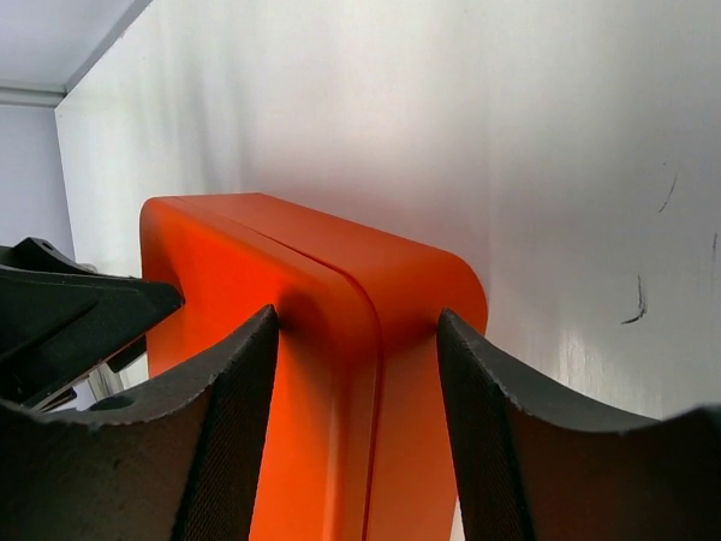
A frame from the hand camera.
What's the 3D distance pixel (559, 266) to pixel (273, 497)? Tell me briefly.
Approximately 12.4 cm.
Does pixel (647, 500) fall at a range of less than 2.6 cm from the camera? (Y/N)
N
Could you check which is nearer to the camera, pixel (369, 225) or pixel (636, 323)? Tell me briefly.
Going with pixel (636, 323).
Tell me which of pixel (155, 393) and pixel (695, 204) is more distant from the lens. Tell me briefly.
Pixel (695, 204) is further.
